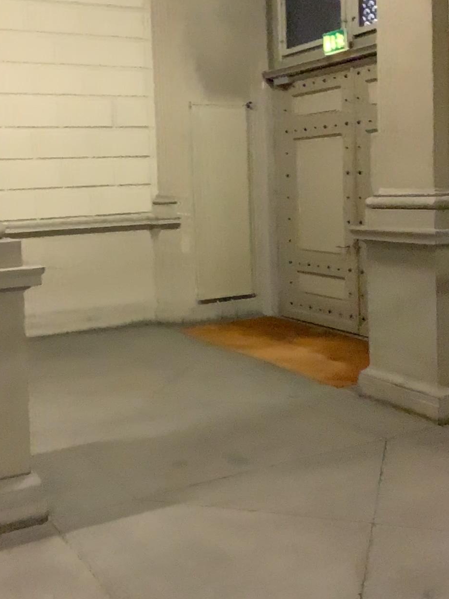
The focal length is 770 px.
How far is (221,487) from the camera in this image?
4356mm

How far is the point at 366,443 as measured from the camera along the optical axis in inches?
196

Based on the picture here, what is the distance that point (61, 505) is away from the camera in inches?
163

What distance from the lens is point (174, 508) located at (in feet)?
13.4

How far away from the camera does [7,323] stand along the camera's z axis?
388 centimetres

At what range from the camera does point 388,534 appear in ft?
12.4

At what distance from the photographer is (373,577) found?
3.42m

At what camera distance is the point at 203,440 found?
5.07 metres
